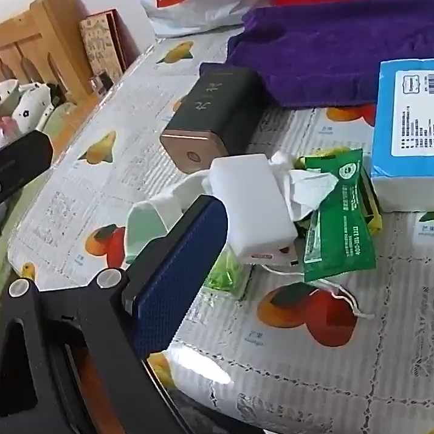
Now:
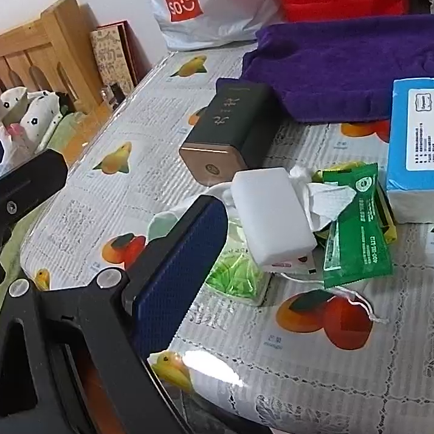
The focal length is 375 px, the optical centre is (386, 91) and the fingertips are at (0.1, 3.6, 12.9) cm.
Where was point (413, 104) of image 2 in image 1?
[400, 86]
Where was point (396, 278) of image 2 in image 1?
[381, 270]
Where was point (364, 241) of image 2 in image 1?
[346, 232]
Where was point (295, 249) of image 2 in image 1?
[275, 240]
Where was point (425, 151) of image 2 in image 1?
[412, 135]
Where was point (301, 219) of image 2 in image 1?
[282, 208]
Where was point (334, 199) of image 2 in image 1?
[315, 186]
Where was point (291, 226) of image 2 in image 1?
[271, 215]
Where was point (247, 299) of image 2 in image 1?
[227, 293]
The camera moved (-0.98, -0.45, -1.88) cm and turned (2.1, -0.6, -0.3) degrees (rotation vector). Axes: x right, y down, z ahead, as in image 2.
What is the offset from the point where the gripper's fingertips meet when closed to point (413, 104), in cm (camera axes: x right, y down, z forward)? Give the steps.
Same point in image 1: (400, 86)
Lens distortion: small
Corrected for the turn = (400, 86) rotated by (-2.1, 0.6, 0.3) degrees = (404, 100)
Parallax in x = 404 - 413 = -9 px, too small to triangulate
Depth by eye ≈ 39.4 cm
Right of the camera = (x - centre x) · depth / focal length = (413 - 386) · 39.4 / 375 = 2.8 cm
Down from the camera = (y - centre y) · depth / focal length = (104 - 91) · 39.4 / 375 = 1.4 cm
From the fingertips = (right, down, depth) - fingertips = (2.8, 1.4, 39.4) - (0.1, 3.6, 12.9) = (2.7, -2.2, 26.5) cm
Would closing now pinch that exact spot? no
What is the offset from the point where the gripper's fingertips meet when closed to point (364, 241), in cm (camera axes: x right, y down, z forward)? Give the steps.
Same point in image 1: (346, 232)
Lens distortion: large, but it mostly cancels out here
Corrected for the turn = (346, 232) rotated by (-2.1, 0.6, 0.3) degrees = (349, 248)
Parallax in x = 349 - 364 = -15 px
Pixels from centre = 349 - 386 = -37 px
Depth = (focal length · move right - pixels from centre · move ahead) / parallax = (375 · (-0.98) - (-37) · (-1.88)) / (-15) = (-367.5 - 69.56) / (-15) = -437.06 / (-15) = 29.1 cm
Right of the camera ≈ -1.9 cm
Down from the camera ≈ 12.4 cm
From the fingertips = (right, down, depth) - fingertips = (-1.9, 12.4, 29.1) - (0.1, 3.6, 12.9) = (-2.0, 8.8, 16.2) cm
Would closing now pinch that exact spot? no
